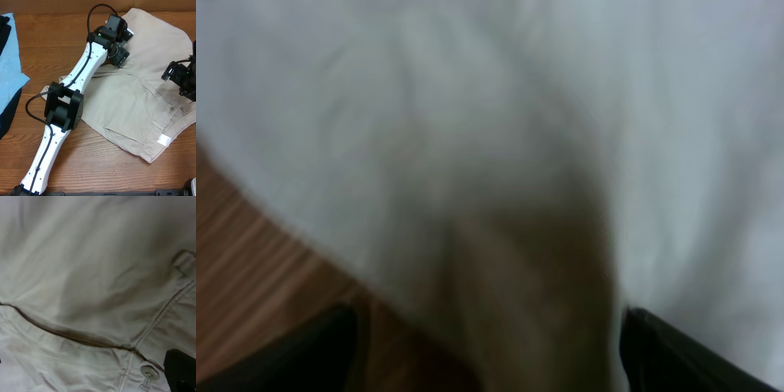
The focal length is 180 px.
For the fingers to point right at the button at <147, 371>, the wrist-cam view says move down.
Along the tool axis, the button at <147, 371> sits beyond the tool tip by 2.0 in.
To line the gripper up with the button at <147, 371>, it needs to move 2.5 in right.
